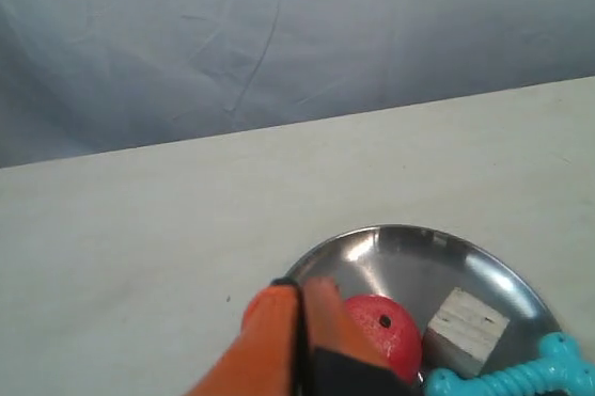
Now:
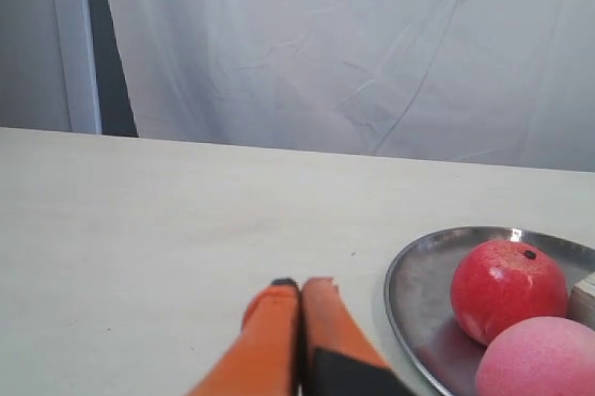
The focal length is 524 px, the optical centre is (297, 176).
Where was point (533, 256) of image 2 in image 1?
[388, 324]
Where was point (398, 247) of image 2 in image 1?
[273, 274]
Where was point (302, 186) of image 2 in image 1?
[166, 206]
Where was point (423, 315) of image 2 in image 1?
hidden
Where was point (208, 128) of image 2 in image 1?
[47, 110]
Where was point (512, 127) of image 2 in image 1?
[374, 48]
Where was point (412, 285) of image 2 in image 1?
hidden
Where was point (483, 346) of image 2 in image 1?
hidden
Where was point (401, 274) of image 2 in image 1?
hidden
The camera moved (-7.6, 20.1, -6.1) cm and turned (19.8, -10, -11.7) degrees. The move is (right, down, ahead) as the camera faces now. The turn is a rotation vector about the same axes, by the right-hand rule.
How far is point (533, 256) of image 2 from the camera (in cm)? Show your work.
Match in image 1: (388, 324)
Lens distortion: small
With the camera's turn undone = (388, 324) rotated by (-19.8, 10, 11.7) degrees = (452, 595)
Parallax in y = 595 - 256 = 339 px
Pixels from centre = 595 - 176 = 419 px
Depth = (focal length * move down - pixels from centre * move ahead) / parallax = (524 * 20.1 - 419 * (-6.1)) / 339 = (10532.4 - (-2555.9)) / 339 = 13088.3 / 339 = 38.6 cm
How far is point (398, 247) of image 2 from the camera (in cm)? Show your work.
Match in image 1: (273, 274)
Lens distortion: small
With the camera's turn undone = (273, 274) rotated by (-19.8, 10, 11.7) degrees = (325, 485)
Parallax in y = 485 - 247 = 238 px
Pixels from centre = 485 - 176 = 309 px
Depth = (focal length * move down - pixels from centre * move ahead) / parallax = (524 * 20.1 - 309 * (-6.1)) / 238 = (10532.4 - (-1884.9)) / 238 = 12417.3 / 238 = 52.2 cm
